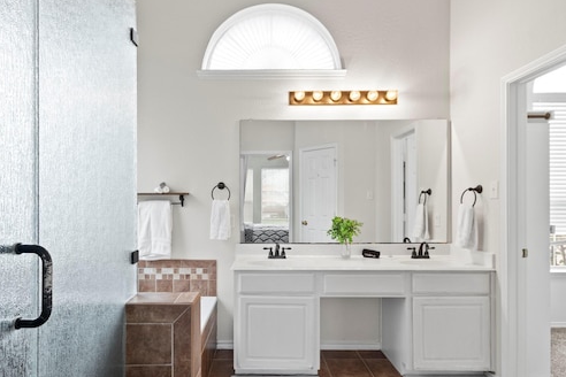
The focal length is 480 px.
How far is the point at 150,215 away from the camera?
3.66 m

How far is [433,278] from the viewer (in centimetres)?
318

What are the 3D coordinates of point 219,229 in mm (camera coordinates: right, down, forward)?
(-491, 314, 3632)

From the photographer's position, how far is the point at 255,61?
3922 mm

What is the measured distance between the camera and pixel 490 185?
10.4 feet

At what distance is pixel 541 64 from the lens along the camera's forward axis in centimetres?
264

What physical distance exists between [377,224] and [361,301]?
64cm

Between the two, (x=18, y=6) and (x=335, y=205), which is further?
(x=335, y=205)

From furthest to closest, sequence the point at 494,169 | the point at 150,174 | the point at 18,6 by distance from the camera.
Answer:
the point at 150,174 → the point at 494,169 → the point at 18,6

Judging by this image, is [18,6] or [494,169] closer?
[18,6]

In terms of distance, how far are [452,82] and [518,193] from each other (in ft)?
3.99

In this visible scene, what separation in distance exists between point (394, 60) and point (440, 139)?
73 cm

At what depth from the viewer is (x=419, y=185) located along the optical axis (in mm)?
3763

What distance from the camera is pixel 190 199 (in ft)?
12.3

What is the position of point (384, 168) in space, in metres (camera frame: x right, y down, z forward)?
(0.79, -0.16, 3.77)

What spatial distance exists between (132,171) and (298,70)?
2243mm

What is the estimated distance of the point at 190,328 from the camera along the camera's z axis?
1662 mm

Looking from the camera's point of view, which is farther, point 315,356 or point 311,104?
point 311,104

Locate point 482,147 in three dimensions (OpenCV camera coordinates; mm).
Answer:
(1348, -275, 3299)

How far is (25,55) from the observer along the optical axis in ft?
3.37

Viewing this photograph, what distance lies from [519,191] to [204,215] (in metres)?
2.22

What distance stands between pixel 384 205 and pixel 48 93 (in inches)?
118

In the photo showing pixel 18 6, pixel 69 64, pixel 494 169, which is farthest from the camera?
pixel 494 169
